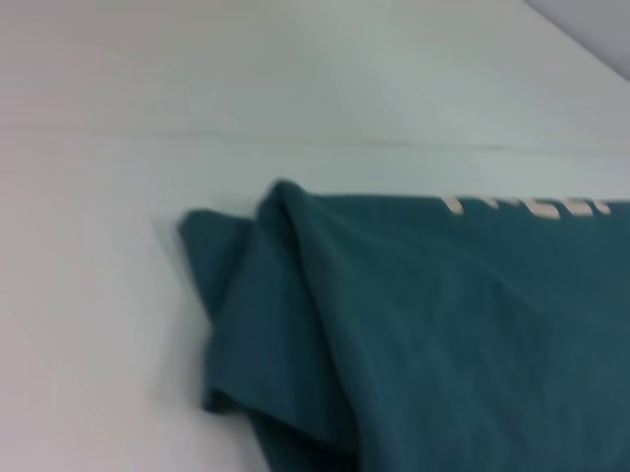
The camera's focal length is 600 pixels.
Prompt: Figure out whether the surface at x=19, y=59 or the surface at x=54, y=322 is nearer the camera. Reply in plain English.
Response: In the comparison between the surface at x=54, y=322 and the surface at x=19, y=59, the closer to the camera is the surface at x=54, y=322.

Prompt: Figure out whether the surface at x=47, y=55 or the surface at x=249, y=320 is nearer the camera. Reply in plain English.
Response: In the comparison between the surface at x=249, y=320 and the surface at x=47, y=55, the closer to the camera is the surface at x=249, y=320.

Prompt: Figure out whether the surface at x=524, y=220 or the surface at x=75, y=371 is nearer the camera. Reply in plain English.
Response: In the comparison between the surface at x=75, y=371 and the surface at x=524, y=220, the closer to the camera is the surface at x=75, y=371.

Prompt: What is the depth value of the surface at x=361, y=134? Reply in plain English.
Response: As far as I can tell, the surface at x=361, y=134 is 48.3 cm from the camera.

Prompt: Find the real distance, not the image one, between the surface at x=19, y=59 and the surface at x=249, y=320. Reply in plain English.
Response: Straight-line distance, the surface at x=19, y=59 to the surface at x=249, y=320: 25.0 cm.

